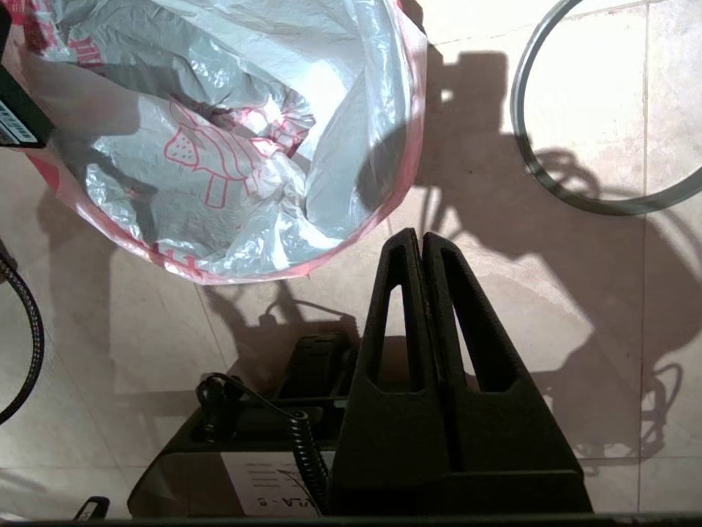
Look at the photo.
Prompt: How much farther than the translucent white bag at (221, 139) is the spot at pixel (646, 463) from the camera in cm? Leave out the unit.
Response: 24.6

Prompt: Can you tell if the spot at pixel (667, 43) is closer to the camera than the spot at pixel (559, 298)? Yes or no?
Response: Yes.

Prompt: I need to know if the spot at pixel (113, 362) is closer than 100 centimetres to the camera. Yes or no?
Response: Yes.

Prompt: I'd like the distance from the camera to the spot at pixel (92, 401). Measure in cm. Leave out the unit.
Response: 88.4

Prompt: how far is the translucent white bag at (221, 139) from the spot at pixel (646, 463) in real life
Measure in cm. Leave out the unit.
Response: 72.6

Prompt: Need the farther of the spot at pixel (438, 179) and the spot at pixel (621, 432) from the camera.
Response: spot at pixel (621, 432)

